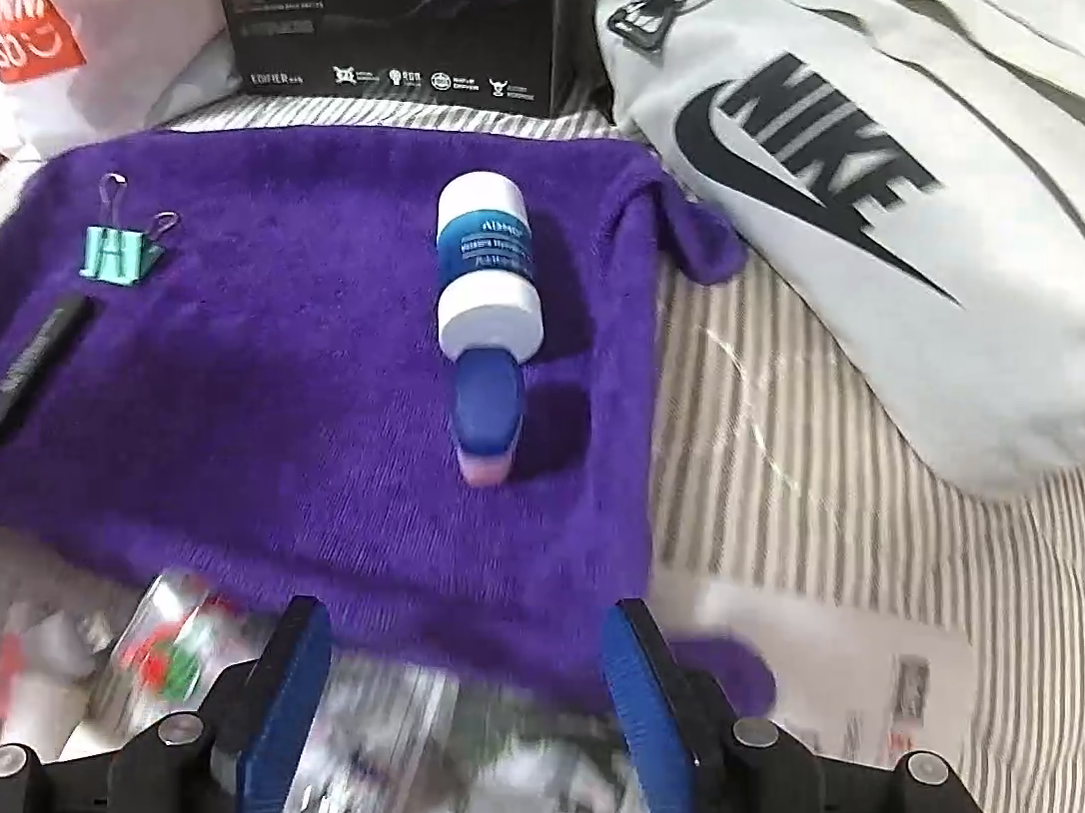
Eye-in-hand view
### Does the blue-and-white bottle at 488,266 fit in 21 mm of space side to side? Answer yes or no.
No.

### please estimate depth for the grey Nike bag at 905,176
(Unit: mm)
Approximately 152 mm.

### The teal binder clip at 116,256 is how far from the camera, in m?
Approximately 0.250 m.

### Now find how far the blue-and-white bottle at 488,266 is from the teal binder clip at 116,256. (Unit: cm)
Approximately 18.7 cm.

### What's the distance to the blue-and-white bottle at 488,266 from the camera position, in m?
Approximately 0.199 m.

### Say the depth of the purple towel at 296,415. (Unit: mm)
Approximately 214 mm.

